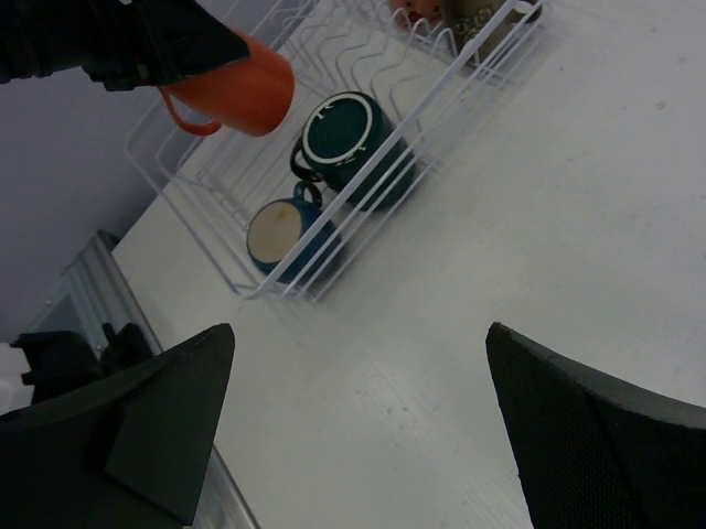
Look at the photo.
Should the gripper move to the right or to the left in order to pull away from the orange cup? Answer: right
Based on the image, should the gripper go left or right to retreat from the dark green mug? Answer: right
